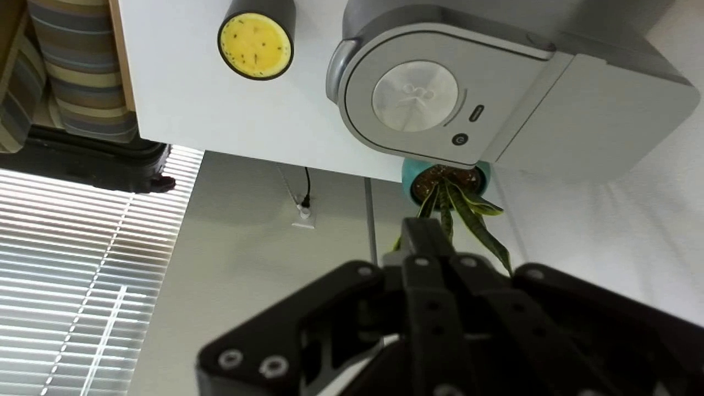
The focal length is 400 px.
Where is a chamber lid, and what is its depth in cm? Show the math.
Position in the image: (440, 99)
Opposite edges: (372, 102), (458, 90)
Apparent size = sqrt((458 - 372)^2 + (102 - 90)^2) = 87 px
True size: about 6.2 cm
Depth = focal length * true size / apparent size = 400 * 6.2 / 87 = 28.5 cm
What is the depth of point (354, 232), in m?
1.22
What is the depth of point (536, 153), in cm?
35.3
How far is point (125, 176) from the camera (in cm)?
108.3
